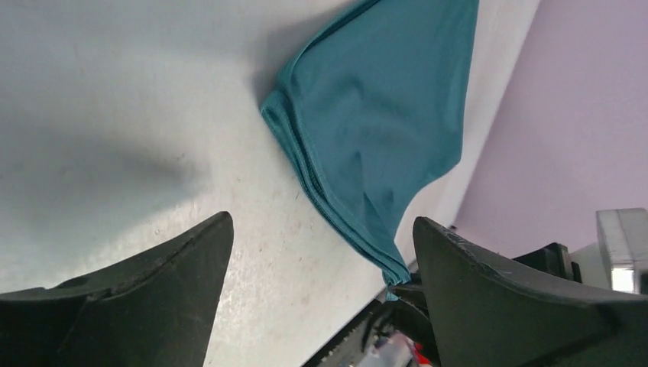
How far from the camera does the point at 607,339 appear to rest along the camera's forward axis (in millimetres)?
51

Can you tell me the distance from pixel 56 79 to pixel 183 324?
84mm

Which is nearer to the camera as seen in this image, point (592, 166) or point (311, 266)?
point (311, 266)

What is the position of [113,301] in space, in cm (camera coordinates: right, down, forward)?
(-4.3, 2.4, 6.6)

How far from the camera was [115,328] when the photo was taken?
0.067 meters

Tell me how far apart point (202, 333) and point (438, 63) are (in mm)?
296

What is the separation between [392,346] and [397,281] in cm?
46.1

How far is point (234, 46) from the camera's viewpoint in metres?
0.142

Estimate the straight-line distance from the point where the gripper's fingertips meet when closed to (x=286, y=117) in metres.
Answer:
0.059

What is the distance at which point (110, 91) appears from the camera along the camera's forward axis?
0.111 metres

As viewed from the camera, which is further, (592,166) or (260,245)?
(592,166)

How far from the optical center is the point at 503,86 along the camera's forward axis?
2.024 feet

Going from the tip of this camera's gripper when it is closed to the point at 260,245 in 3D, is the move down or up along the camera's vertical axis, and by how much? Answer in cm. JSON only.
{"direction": "down", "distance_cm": 2.1}

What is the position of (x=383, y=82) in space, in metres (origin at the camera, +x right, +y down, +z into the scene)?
(0.043, -0.077, 0.247)

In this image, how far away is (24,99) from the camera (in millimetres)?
95

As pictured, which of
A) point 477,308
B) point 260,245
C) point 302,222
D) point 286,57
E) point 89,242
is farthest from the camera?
point 302,222

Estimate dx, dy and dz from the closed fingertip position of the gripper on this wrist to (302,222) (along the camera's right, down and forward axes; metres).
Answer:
(-0.016, 0.009, 0.090)

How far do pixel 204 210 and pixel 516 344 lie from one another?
14.0 centimetres

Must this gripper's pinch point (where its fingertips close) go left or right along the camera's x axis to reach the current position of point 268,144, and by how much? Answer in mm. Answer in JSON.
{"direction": "left", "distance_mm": 30}

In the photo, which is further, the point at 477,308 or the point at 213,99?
the point at 213,99

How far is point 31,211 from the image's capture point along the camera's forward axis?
106 millimetres

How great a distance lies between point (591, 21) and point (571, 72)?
8.5 centimetres

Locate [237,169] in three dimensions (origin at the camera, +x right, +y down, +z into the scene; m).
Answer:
(-0.046, -0.008, 0.170)

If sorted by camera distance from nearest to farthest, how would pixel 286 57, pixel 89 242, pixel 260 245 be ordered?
pixel 89 242
pixel 286 57
pixel 260 245

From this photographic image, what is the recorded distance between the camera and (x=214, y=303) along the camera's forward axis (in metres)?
0.126

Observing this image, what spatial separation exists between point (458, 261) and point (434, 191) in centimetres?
42.1

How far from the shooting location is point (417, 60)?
0.276 m
